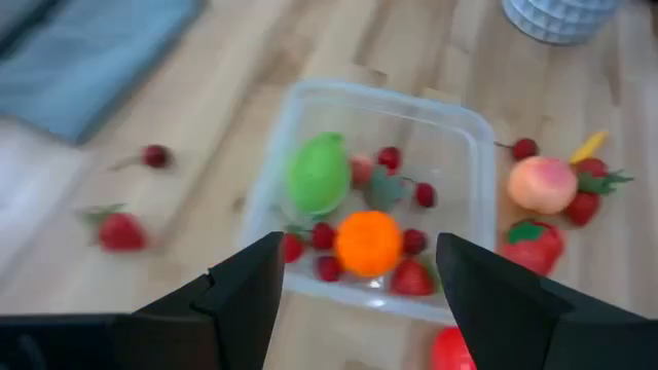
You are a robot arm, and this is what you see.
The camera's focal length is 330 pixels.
Question: Thinking about their actual sizes, which is smaller, the green fruit at 319,179 or the strawberry at 412,282? Format: JSON
Answer: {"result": "strawberry"}

Question: Hey, quick question: would the orange ball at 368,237 be narrow enough for the gripper if the fingers open to 2.5 centimeters? Format: JSON
Answer: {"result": false}

Question: The spot occupied by the orange ball at 368,237 is where the strawberry at 412,282 needs to end up; what move in the camera's left/right, up/down and forward/back directions gets it there? Give it in centimetres. No need to be exact. Count left and down and forward as positive. Format: JSON
Answer: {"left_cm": 3, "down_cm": -3, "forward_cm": 0}

Question: Given the green fruit at 319,179, is the strawberry at 412,282 down or up from it in the picture? Format: JSON
Answer: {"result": "down"}

